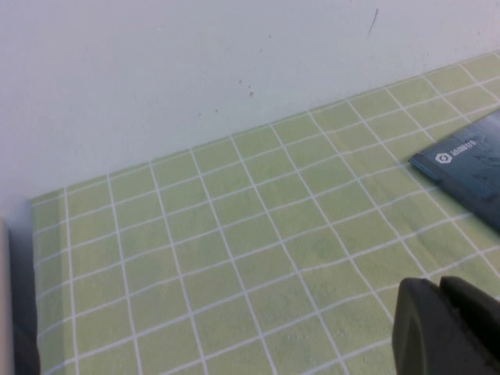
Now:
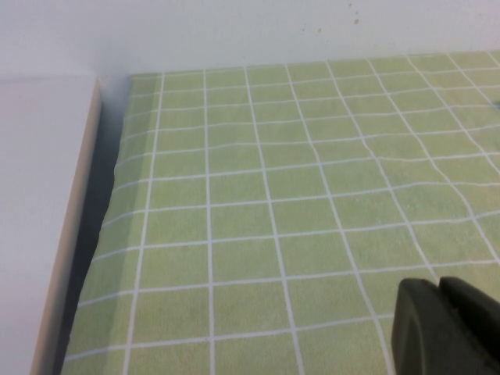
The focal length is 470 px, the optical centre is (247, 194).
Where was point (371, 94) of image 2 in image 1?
[282, 175]
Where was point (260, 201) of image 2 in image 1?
[194, 362]
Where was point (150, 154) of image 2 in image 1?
[70, 318]
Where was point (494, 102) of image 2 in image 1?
[401, 161]
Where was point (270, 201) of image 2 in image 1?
[204, 358]
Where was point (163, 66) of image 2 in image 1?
[63, 182]
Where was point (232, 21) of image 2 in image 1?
[123, 126]
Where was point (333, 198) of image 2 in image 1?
[266, 338]
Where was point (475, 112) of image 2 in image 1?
[384, 180]
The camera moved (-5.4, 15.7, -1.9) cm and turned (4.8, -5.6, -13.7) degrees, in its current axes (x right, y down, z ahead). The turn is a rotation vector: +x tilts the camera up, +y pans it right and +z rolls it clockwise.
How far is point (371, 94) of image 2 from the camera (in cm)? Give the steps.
Same point in image 1: (282, 175)
Lens distortion: small
Without the rotation = (282, 175) rotated by (-4.8, 5.6, 13.7) degrees = (327, 229)
Disparity in y = 229 - 94 = 135 px
Pixels from centre = 229 - 194 = 35 px
Depth = (focal length × move down - pixels from centre × move ahead) / disparity = (470 × 15.7 - 35 × (-1.9)) / 135 = (7379 - (-66.5)) / 135 = 7445.5 / 135 = 55.2 cm
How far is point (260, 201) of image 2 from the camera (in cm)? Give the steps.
Same point in image 1: (194, 362)
Lens distortion: small
Without the rotation = (194, 362) rotated by (-4.8, 5.6, 13.7) degrees = (195, 393)
Disparity in y = 393 - 201 = 192 px
Pixels from centre = 393 - 194 = 199 px
Depth = (focal length × move down - pixels from centre × move ahead) / disparity = (470 × 15.7 - 199 × (-1.9)) / 192 = (7379 - (-378.1)) / 192 = 7757.1 / 192 = 40.4 cm
